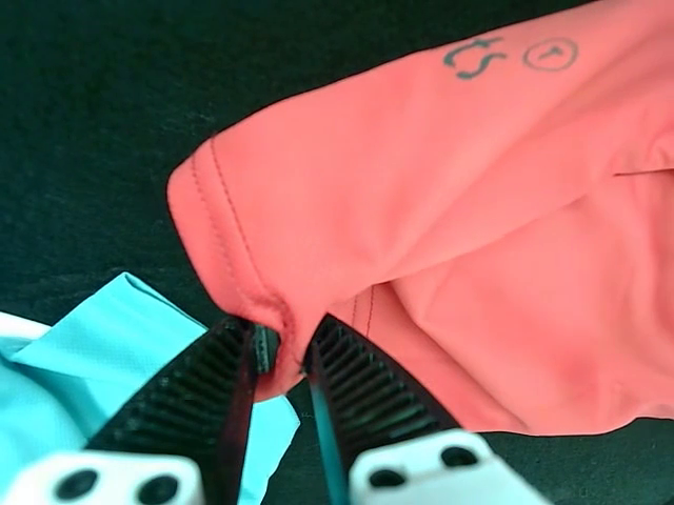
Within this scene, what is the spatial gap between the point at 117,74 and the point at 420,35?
0.093 m

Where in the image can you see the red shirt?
[453,210]

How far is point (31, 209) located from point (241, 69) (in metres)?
0.088

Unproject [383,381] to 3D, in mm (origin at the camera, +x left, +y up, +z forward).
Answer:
(-12, -28, 99)

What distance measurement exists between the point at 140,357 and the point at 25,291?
0.157 feet

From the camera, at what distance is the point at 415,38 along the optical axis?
0.146 meters

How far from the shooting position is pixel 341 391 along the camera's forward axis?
0.324ft

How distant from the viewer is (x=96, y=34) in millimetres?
143

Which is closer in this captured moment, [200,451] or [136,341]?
[200,451]

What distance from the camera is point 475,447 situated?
7.8 cm

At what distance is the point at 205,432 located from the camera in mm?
87

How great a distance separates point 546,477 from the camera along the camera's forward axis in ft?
0.745

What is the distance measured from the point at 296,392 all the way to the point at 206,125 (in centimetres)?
11.4

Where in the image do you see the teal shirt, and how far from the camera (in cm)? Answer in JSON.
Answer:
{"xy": [96, 348], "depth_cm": 18.0}

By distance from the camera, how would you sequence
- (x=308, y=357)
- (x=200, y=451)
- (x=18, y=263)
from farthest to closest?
(x=18, y=263)
(x=308, y=357)
(x=200, y=451)

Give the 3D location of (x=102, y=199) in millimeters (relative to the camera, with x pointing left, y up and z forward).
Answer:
(76, 16, 164)

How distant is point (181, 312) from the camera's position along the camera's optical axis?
0.592 feet

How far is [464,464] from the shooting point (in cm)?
7.8
